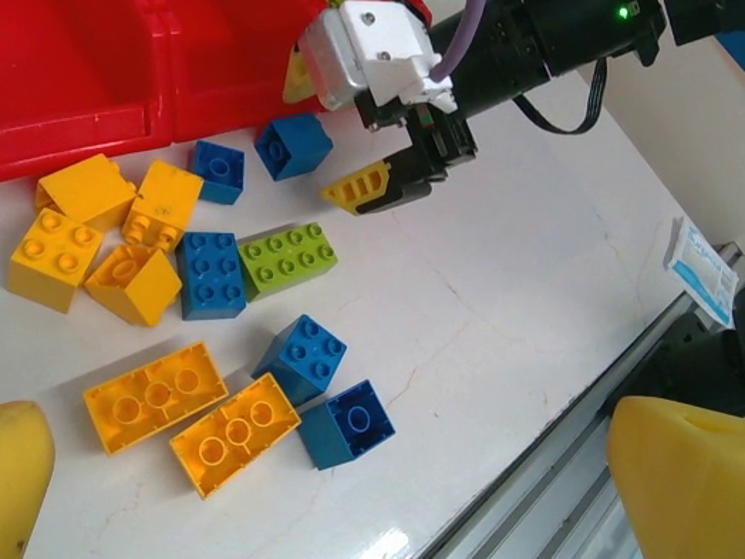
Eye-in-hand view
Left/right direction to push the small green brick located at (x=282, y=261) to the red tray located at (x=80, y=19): left.
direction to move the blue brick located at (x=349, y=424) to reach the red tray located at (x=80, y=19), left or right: left
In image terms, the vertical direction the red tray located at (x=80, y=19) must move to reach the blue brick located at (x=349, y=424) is down.
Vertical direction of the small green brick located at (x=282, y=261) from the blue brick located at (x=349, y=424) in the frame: up
